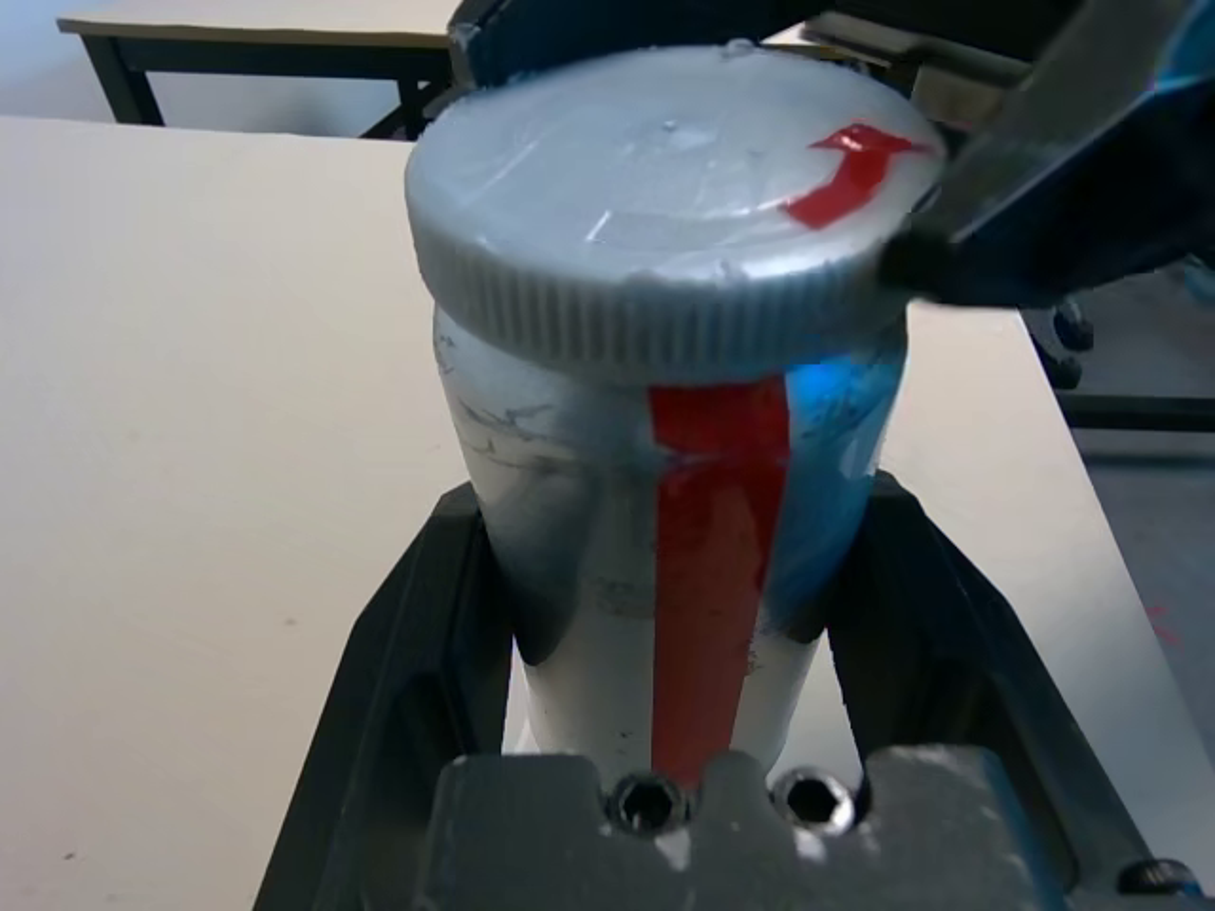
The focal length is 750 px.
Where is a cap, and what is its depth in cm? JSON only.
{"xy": [735, 238], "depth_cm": 6.2}
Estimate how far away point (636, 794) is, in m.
0.06
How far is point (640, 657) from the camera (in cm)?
9.1
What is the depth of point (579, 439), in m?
0.07
